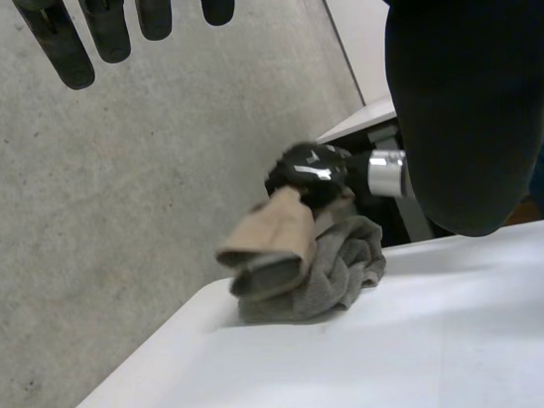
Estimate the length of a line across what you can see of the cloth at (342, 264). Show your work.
Actual span: about 23.0 cm
Edge pixels: (271, 321), (381, 234)
Apparent span = sqrt((381 - 271)^2 + (321 - 234)^2) = 140 px
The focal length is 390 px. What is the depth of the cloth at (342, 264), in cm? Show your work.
Depth = focal length * actual span / apparent span = 390 * 23.0 / 140 = 64.1 cm
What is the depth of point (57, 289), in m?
0.66
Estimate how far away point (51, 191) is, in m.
0.70
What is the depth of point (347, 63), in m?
2.56
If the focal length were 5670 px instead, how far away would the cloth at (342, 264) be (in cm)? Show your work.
Depth = focal length * actual span / apparent span = 5670 * 23.0 / 140 = 931.5 cm
